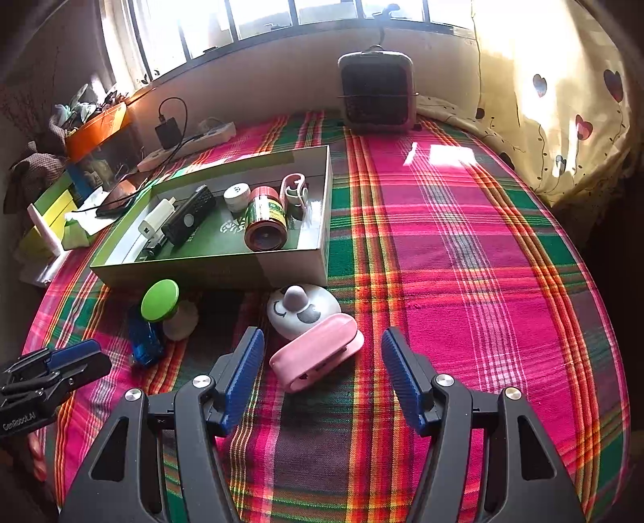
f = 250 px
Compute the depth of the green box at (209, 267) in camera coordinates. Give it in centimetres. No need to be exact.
about 15 centimetres
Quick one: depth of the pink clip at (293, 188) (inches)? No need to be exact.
about 9 inches
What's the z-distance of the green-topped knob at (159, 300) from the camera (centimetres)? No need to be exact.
about 14 centimetres
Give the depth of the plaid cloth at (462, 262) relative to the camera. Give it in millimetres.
about 157 millimetres
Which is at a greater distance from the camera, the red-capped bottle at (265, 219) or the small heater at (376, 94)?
the small heater
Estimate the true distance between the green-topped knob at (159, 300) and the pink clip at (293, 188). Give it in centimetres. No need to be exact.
about 15 centimetres
